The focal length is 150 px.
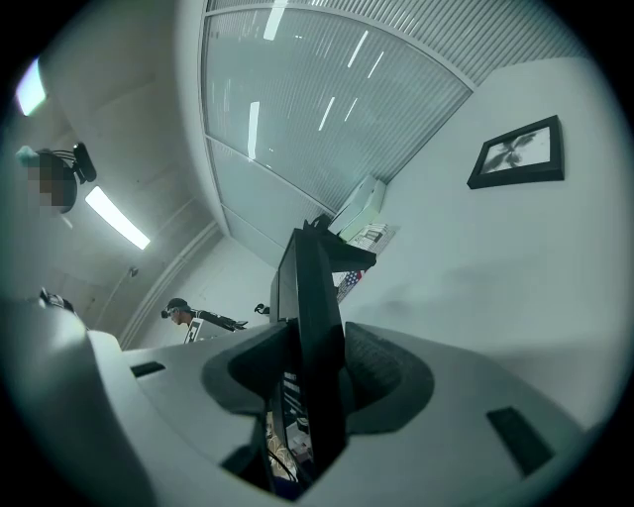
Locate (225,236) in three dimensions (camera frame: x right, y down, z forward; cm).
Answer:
(-200.0, -35.6, 300.1)

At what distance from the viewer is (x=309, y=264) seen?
0.382ft

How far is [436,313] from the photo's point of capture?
138mm

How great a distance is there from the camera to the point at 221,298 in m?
2.56

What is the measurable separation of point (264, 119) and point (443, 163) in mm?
1064

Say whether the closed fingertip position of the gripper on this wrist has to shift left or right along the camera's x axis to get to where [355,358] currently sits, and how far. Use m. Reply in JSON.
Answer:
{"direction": "right", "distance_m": 0.031}

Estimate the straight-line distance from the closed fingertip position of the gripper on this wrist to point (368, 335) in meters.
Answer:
0.05

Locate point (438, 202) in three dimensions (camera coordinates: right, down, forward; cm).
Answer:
(24.9, -10.2, 24.7)

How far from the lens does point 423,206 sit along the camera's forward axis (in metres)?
0.29

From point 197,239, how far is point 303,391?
132.37 inches

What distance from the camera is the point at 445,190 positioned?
0.790 feet

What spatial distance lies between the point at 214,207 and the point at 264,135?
6.304 ft

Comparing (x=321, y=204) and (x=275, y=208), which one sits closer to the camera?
(x=321, y=204)

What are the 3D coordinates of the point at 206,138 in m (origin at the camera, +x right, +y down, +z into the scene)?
(-1.107, -1.156, 1.089)

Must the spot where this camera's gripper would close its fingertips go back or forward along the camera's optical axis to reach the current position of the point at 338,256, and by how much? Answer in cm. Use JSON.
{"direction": "forward", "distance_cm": 3.5}

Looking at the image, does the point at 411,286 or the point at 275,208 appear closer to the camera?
the point at 411,286

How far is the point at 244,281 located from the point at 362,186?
2827 mm

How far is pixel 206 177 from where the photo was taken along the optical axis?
63.84 inches

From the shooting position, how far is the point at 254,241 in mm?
2474

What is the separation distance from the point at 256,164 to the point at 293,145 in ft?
1.54

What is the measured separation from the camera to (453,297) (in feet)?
0.42

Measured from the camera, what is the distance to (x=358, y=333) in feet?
0.27

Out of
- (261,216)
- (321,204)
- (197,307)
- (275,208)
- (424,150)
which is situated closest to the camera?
(424,150)

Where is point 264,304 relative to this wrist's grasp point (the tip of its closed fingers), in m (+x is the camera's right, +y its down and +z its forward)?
(-1.010, 0.967, 2.642)

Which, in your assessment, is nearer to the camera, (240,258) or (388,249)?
(388,249)

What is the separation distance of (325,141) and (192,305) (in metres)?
3.37

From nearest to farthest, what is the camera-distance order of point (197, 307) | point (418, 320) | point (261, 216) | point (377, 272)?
point (418, 320)
point (377, 272)
point (261, 216)
point (197, 307)
